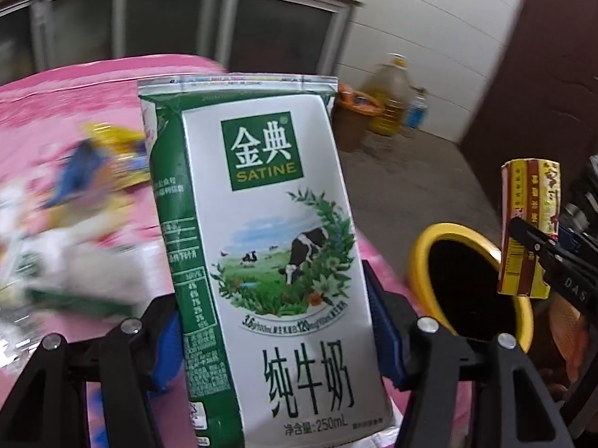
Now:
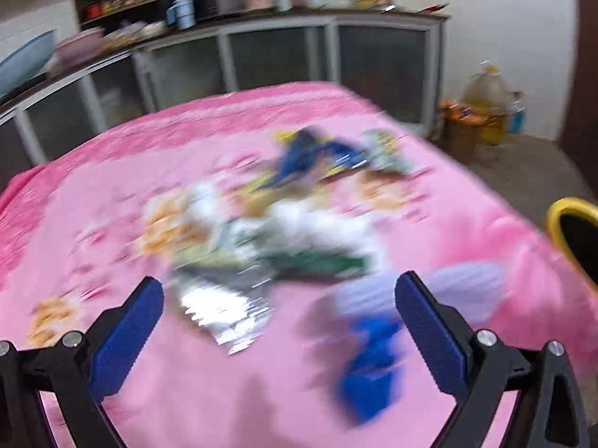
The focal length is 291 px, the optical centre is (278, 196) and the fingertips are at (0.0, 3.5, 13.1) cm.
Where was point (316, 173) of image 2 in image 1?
[107, 186]
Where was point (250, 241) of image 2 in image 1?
[31, 268]
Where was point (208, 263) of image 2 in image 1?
out of view
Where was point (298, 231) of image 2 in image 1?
[60, 268]
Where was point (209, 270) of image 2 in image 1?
out of view
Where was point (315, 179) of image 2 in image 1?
[111, 190]
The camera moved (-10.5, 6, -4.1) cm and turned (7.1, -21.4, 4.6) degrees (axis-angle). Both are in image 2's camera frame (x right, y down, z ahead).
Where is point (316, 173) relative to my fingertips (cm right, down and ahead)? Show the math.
In image 1: (107, 186)
Lens distortion: too large to triangulate
Depth by eye ~ 29.8 cm
Right of the camera = (x - centre x) * depth / focal length = (316 - 278) * 29.8 / 291 = 3.9 cm
Down from the camera = (y - centre y) * depth / focal length = (173 - 196) * 29.8 / 291 = -2.4 cm
From the fingertips = (right, down, depth) - fingertips = (3.9, -2.4, 29.8) - (0.0, 3.5, 13.1) = (3.9, -5.9, 16.7) cm
Would the fingertips close on that exact spot? no
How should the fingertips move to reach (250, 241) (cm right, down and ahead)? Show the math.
In image 1: (31, 268)
Lens distortion: too large to triangulate
Depth by eye ~ 28.1 cm
Right of the camera = (x - centre x) * depth / focal length = (250 - 278) * 28.1 / 291 = -2.7 cm
Down from the camera = (y - centre y) * depth / focal length = (241 - 196) * 28.1 / 291 = 4.3 cm
From the fingertips = (right, down, depth) - fingertips = (-2.7, 4.3, 28.1) - (0.0, 3.5, 13.1) = (-2.7, 0.8, 15.0) cm
Would the fingertips close on that exact spot? no
